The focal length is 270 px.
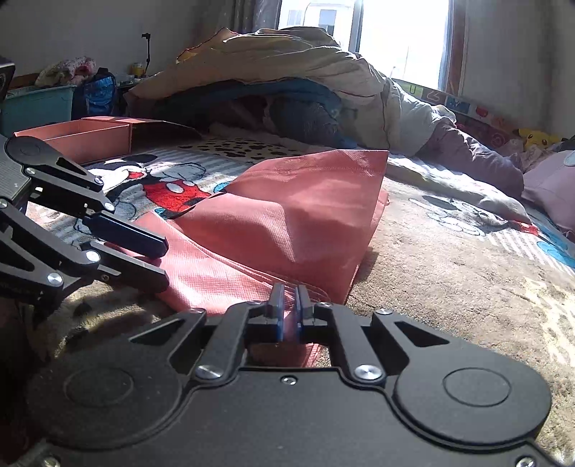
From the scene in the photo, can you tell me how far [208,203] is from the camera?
0.224 m

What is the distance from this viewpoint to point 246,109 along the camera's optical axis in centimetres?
69.9

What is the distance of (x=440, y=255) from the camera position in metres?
0.227

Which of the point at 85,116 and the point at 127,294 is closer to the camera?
the point at 127,294

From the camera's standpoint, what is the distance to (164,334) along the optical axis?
7.4cm

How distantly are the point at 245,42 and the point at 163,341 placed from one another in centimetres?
80.8

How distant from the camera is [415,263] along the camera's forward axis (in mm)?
208

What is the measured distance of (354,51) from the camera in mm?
1595

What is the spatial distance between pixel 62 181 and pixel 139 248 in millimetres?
68

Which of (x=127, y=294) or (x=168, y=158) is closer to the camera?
(x=127, y=294)

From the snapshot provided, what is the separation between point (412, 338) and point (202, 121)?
799 millimetres

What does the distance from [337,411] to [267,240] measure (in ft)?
0.451

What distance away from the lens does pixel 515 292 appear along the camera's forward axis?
17.7cm

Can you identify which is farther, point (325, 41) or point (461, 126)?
point (461, 126)

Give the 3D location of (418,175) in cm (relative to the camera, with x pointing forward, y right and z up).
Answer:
(47.1, 25.3, 11.1)

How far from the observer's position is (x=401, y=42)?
140.8cm

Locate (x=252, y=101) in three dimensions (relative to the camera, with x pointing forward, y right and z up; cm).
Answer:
(68.7, -10.4, 36.7)

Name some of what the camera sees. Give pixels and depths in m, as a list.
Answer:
- pink open box (82,140): 0.326 m
